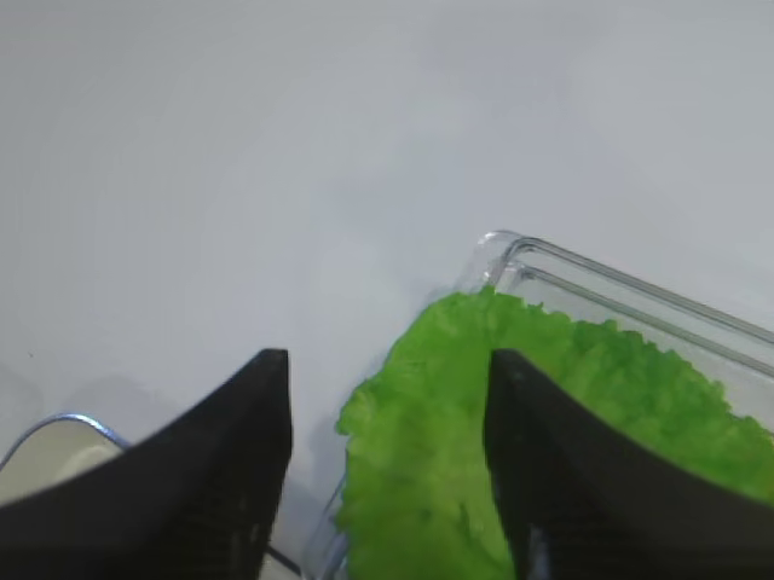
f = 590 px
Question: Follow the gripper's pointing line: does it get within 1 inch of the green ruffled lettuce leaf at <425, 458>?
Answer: no

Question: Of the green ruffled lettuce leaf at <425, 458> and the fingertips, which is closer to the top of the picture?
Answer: the fingertips

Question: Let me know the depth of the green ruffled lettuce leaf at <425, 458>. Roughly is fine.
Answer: 7 inches

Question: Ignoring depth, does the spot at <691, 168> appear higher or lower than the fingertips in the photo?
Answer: higher

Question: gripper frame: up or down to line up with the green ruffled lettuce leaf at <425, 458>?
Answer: down

